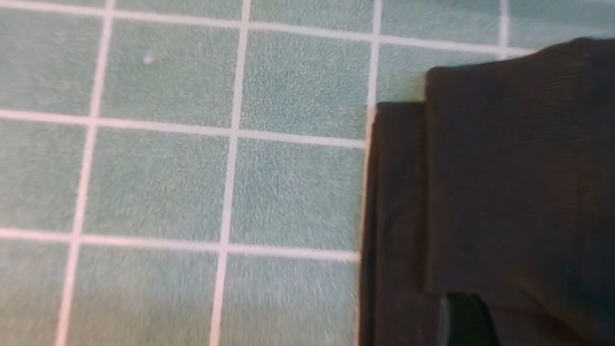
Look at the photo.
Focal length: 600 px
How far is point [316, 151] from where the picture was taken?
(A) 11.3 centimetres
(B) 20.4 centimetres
B
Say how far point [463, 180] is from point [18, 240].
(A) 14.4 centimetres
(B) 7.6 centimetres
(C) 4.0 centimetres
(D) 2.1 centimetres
A
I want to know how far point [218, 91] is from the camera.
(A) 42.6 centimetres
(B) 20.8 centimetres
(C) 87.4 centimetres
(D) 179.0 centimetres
B
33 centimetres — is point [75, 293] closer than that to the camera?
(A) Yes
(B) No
A
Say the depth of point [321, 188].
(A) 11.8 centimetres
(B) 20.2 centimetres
B
